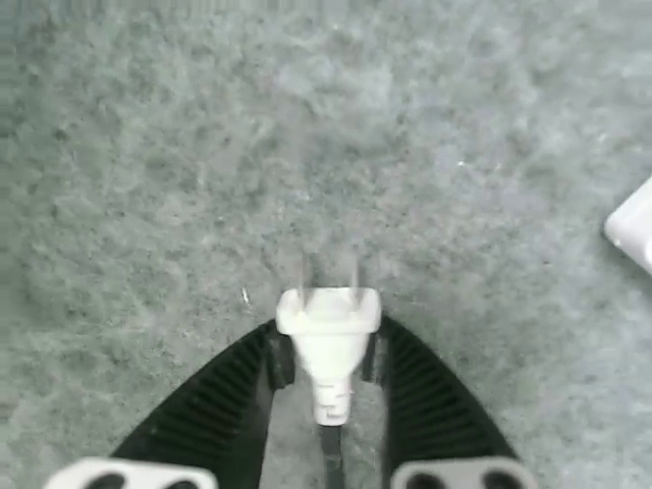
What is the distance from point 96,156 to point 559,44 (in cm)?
11.4

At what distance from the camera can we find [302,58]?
0.10 meters

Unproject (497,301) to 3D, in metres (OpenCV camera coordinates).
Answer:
(0.042, 0.014, 0.118)

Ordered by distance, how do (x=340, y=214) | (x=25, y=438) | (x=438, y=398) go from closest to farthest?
(x=438, y=398) → (x=340, y=214) → (x=25, y=438)

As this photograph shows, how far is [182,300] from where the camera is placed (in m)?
0.13

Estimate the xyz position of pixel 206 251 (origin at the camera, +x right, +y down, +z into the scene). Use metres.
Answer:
(-0.035, 0.002, 0.127)

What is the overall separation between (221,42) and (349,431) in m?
0.11

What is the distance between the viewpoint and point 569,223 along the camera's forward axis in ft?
0.35

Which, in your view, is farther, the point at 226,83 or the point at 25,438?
the point at 25,438

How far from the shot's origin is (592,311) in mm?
115

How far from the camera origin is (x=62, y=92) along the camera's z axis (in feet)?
0.38

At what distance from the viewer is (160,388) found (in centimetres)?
14.8

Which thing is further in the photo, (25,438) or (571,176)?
(25,438)

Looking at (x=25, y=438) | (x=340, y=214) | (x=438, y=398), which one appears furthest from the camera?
(x=25, y=438)

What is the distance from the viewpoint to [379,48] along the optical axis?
10.0cm

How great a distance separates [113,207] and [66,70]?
36mm

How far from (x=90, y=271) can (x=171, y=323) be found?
1.11 inches

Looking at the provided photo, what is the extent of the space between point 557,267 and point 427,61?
0.06m

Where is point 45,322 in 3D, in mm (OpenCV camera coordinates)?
(-92, 25, 146)

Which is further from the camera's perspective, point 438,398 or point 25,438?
point 25,438

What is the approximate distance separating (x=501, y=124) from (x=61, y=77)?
0.352 ft

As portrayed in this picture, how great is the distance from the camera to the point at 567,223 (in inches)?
4.25

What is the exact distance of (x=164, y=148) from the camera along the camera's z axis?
0.12m
